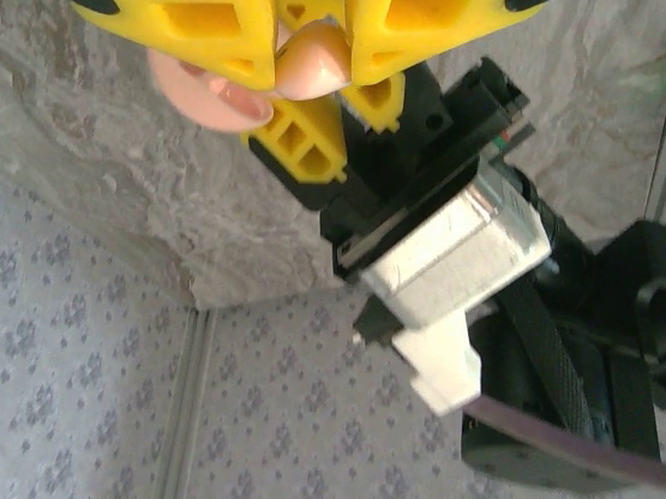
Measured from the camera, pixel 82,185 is 22 inches away.
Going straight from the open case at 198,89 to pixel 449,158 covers 3 inches.
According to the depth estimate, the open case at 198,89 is 6 inches from the camera.
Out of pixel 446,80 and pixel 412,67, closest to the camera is pixel 412,67.
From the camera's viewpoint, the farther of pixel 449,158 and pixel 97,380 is pixel 97,380.
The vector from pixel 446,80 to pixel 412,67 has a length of 12 inches.
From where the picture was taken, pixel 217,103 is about 6 inches away.
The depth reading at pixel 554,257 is 8 inches.
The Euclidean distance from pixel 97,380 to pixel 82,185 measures 11 inches.
